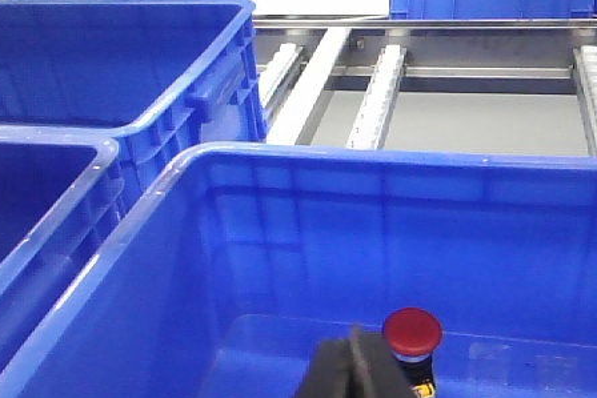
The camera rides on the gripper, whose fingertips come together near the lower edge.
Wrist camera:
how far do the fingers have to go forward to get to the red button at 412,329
The red button at 412,329 is 0.267 m ahead.
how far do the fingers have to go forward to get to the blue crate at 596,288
The blue crate at 596,288 is 0.307 m ahead.
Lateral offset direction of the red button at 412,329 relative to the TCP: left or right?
Right!
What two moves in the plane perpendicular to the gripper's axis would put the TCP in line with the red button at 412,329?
You'd move 0.045 m right and 0.150 m down.
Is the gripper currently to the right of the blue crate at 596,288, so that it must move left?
no
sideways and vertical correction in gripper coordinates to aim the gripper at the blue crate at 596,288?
Move 0.177 m right and 0.141 m down.
